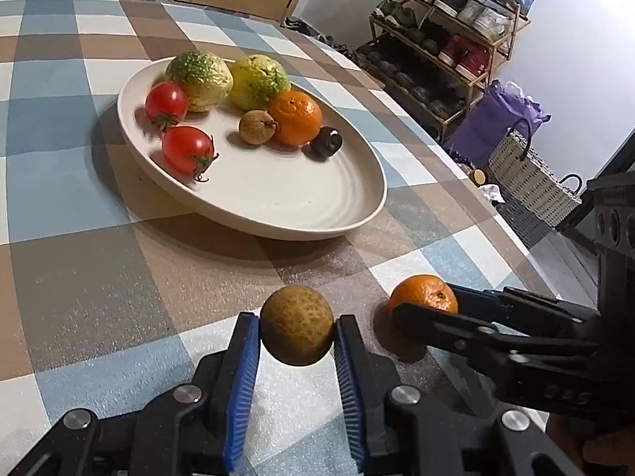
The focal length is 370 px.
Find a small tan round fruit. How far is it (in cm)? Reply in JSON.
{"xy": [294, 317], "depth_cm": 11.8}
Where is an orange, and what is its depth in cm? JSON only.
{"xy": [298, 114], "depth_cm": 26.1}
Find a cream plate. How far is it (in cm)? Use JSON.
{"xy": [271, 189], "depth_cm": 24.1}
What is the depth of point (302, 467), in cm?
13.0
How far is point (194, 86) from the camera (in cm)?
23.3
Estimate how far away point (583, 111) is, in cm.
120.7
